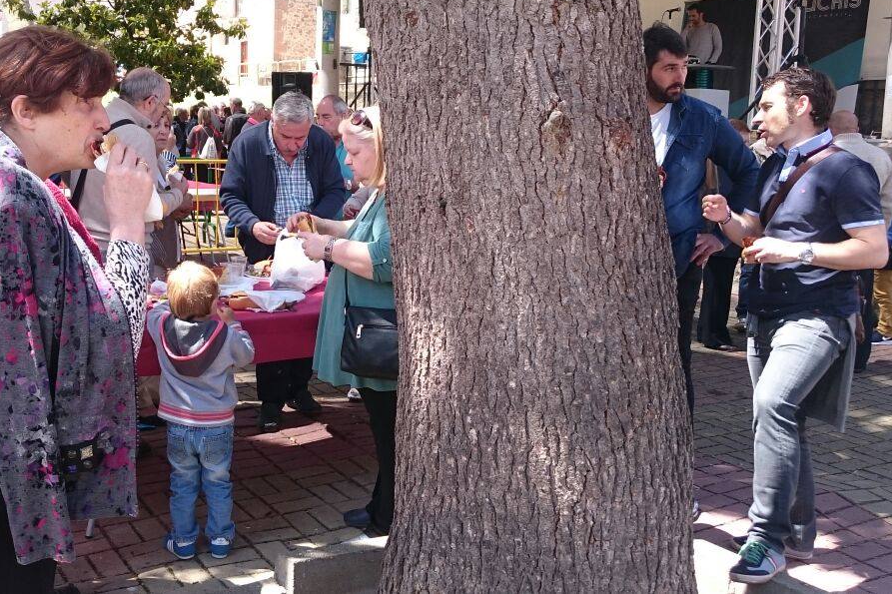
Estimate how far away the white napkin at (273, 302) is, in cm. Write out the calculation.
Endpoints: (249, 299), (305, 295)
Actual span ~ 24.7 cm
Span in the image = sqrt((305 - 249)**2 + (299 - 295)**2) = 56 px
Focal length ~ 960 px
Distance = focal length * actual span / span in the image = 960 * 24.7 / 56 = 423.4 cm
